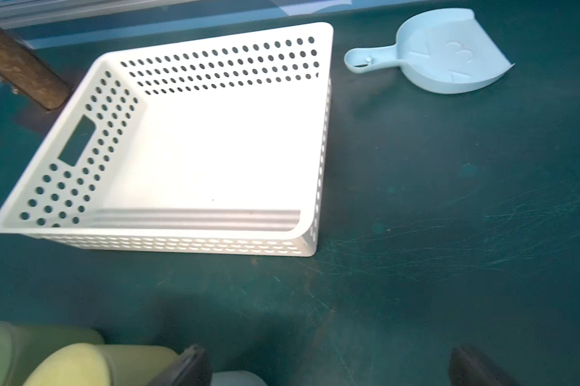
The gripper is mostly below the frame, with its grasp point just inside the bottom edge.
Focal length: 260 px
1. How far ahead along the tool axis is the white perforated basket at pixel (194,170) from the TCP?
0.288 m
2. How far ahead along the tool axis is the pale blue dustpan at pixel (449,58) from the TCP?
0.351 m
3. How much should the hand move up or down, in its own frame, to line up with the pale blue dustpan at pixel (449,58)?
up 0.114 m
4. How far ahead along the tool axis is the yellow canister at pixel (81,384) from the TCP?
0.047 m
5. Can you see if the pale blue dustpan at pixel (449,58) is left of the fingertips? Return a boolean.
false
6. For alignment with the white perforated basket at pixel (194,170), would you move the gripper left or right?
left
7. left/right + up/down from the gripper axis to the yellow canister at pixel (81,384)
left 0.169 m, then down 0.083 m
